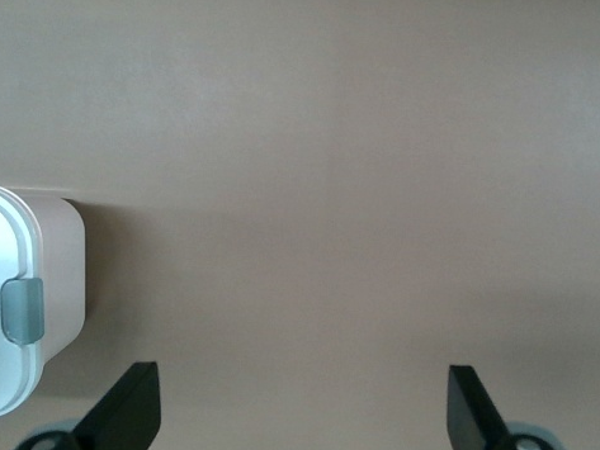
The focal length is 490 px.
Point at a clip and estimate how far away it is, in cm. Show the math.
Location: (23, 309)
Endpoints: (22, 278), (22, 345)
Apparent span = 345 - 278 = 67 px
Actual span ≈ 6.7 cm
Distance from the camera = focal length × actual span / apparent span = 490 × 6.7 / 67 = 49.0 cm
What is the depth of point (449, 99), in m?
0.605
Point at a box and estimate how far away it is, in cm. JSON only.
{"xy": [57, 273], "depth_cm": 54.0}
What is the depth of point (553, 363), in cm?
62.4
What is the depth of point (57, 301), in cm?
54.2
